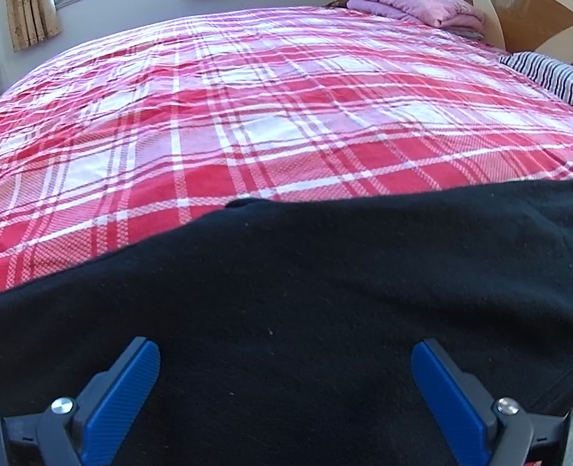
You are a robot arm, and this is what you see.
From the lens, the black pants seen at 293,311 are about 121 mm away.
The actual distance between the black pants seen at 293,311 and the bed seen at 243,109 is close to 212 mm.
From where the picture was taken, the bed seen at 243,109 is about 268 mm away.
In camera coordinates, the point at 56,165 has a depth of 213 mm.
Of the point at 378,297 and the point at 376,129, the camera is farther from the point at 376,129.
The depth at the point at 291,439 is 90 mm.
The image puts the point at 260,164 at a depth of 206 mm.
